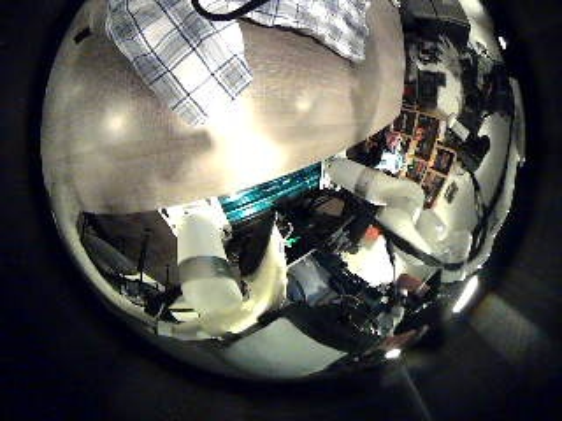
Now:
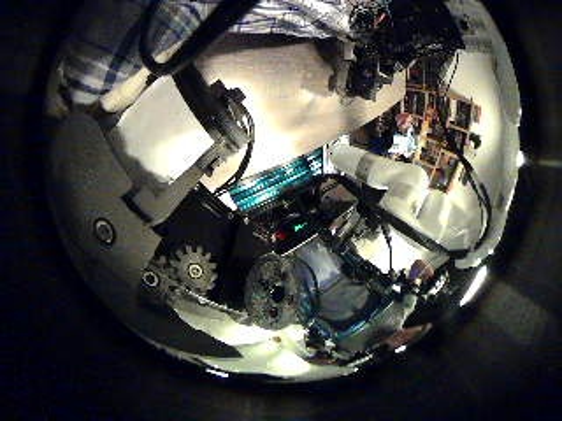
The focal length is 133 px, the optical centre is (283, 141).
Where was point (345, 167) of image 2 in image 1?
[343, 181]
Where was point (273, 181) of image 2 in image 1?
[267, 193]
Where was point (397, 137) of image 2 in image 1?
[386, 154]
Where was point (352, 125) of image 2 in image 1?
[354, 140]
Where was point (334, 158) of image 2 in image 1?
[334, 172]
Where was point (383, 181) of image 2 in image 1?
[383, 197]
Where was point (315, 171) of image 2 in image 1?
[310, 183]
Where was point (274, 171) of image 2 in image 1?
[271, 182]
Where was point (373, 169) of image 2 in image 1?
[373, 184]
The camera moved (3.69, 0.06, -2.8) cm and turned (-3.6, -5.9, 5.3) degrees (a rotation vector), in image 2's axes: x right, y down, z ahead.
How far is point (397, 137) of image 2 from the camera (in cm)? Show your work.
In image 1: (386, 154)
Lens distortion: too large to triangulate
Estimated depth ≈ 114.1 cm
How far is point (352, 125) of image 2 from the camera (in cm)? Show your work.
In image 1: (354, 140)
Lens distortion: too large to triangulate
Estimated depth ≈ 34.8 cm
